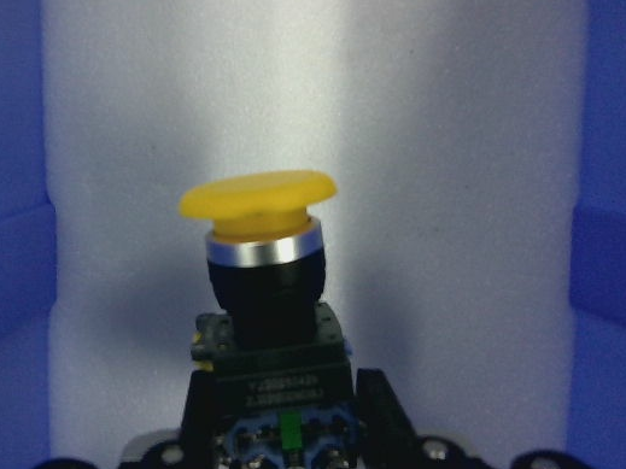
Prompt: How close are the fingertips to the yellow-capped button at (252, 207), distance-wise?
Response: 2.4 inches

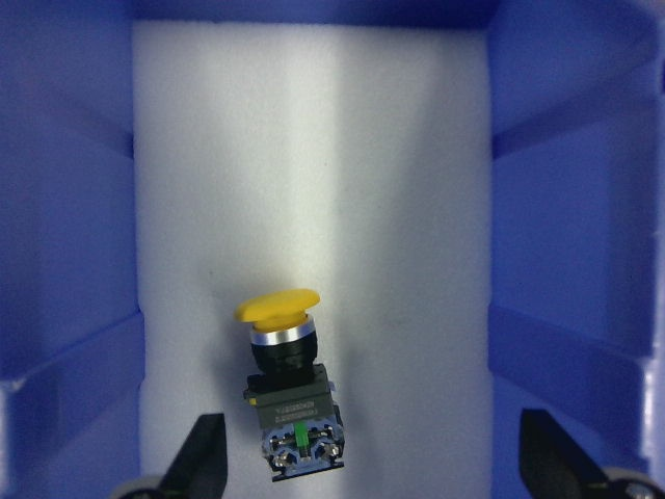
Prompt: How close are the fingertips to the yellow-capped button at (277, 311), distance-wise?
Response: 2.8 inches

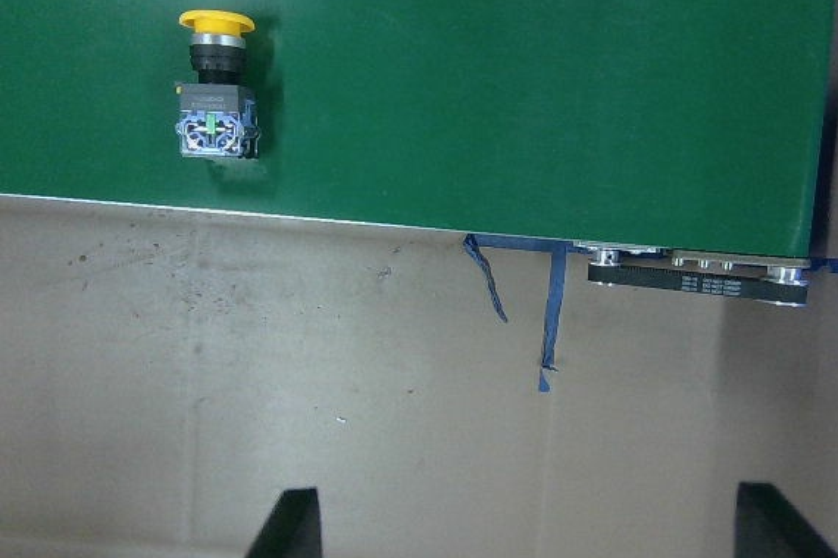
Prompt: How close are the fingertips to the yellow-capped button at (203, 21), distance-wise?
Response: 12.7 inches

